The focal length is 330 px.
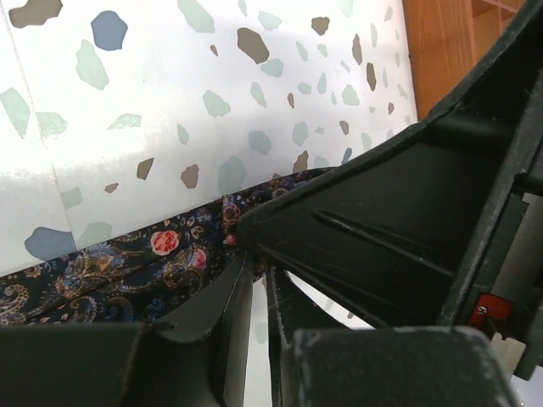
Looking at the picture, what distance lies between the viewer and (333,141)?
0.215 m

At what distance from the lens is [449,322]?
0.086m

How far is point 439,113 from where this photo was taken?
0.089m

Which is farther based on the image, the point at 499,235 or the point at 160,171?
the point at 160,171

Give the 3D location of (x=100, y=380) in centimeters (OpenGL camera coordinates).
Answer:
(-2.0, -2.0, -3.8)

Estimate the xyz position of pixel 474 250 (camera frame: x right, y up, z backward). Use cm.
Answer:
(5.0, -1.1, -8.3)

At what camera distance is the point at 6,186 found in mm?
104

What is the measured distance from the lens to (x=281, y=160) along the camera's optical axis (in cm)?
18.4

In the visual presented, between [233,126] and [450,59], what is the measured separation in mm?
208

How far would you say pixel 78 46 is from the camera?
11.7 centimetres

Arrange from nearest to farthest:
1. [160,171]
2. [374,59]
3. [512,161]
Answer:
[512,161], [160,171], [374,59]

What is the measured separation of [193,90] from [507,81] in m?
0.117

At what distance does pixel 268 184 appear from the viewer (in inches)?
6.83

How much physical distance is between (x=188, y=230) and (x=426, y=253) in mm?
93

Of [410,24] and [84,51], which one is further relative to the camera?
[410,24]

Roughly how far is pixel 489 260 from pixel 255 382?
0.440ft

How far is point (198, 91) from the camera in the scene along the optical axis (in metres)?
0.149
